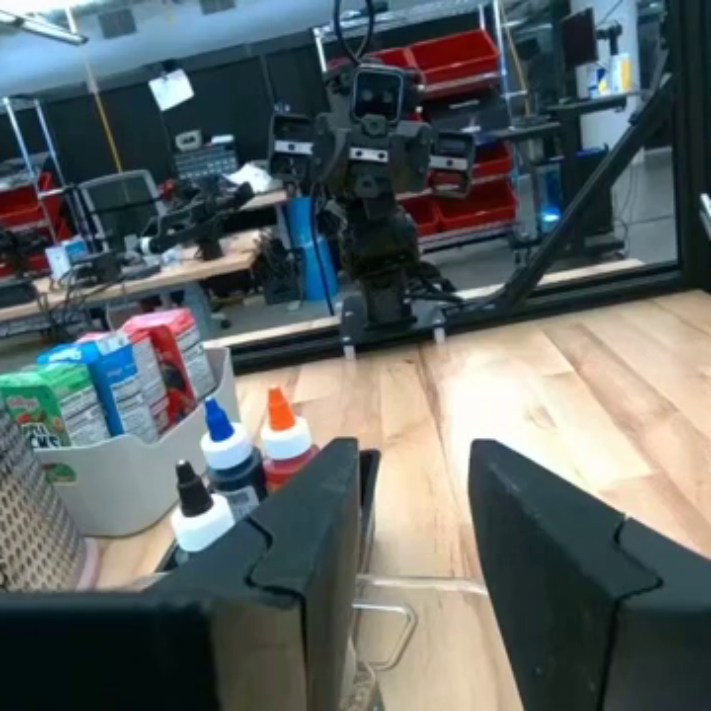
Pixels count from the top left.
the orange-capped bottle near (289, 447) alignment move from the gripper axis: left by 50mm, down by 113mm
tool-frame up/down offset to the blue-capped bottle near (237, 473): down by 132mm
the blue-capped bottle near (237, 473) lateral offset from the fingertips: left by 81mm
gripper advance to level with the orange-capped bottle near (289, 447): 226mm
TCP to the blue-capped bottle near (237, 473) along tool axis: 230mm
